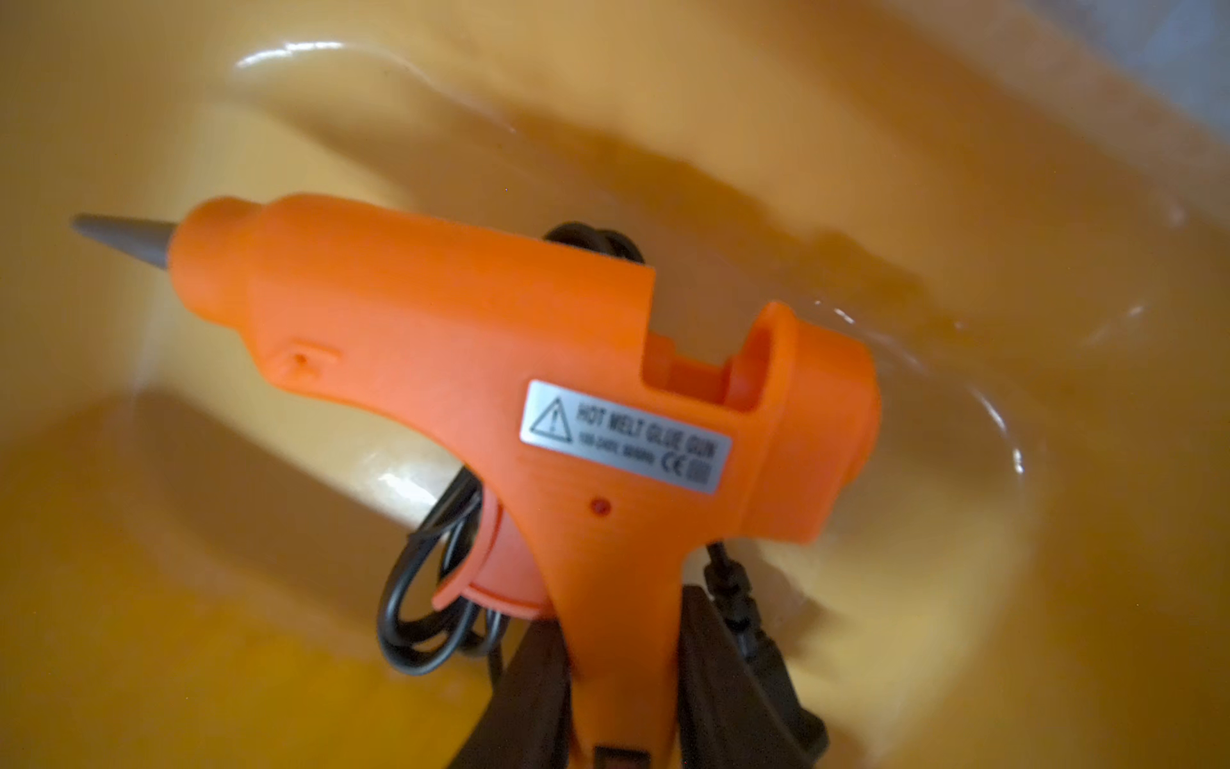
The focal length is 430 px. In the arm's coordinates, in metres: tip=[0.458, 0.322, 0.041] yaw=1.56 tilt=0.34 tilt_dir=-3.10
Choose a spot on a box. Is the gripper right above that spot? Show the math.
Box: pixel (200, 600)
Spot straight below the gripper: (619, 625)
Error right in the picture ~ -0.106 m
Error up in the picture ~ -0.003 m
Picture right, in the arm's axes = (cos(yaw), sin(yaw)) = (cos(1.56), sin(1.56)) = (0.011, 1.000)
Picture up, in the arm's axes = (-sin(yaw), cos(yaw)) = (-1.000, 0.011)
Move = error right * picture right + error up * picture up = -0.106 * (0.011, 1.000) + (-0.003) * (-1.000, 0.011) = (0.002, -0.106) m
Goal = tip + move = (0.458, 0.322) + (0.002, -0.106) = (0.460, 0.216) m
Distance to move = sqrt(0.002**2 + (-0.106)**2) = 0.106 m
Lined up (within 0.02 m)? 0.106 >= 0.02, so no
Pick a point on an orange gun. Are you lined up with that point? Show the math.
Orange gun: pixel (466, 347)
Spot straight below the gripper: (619, 625)
Error right in the picture ~ -0.021 m
Error up in the picture ~ 0.059 m
Picture right, in the arm's axes = (cos(yaw), sin(yaw)) = (cos(1.56), sin(1.56)) = (0.011, 1.000)
Picture up, in the arm's axes = (-sin(yaw), cos(yaw)) = (-1.000, 0.011)
Move = error right * picture right + error up * picture up = -0.021 * (0.011, 1.000) + 0.059 * (-1.000, 0.011) = (-0.059, -0.020) m
Goal = tip + move = (0.458, 0.322) + (-0.059, -0.020) = (0.399, 0.302) m
Distance to move = sqrt((-0.059)**2 + (-0.020)**2) = 0.062 m
Lined up (within 0.02 m)? 0.062 >= 0.02, so no
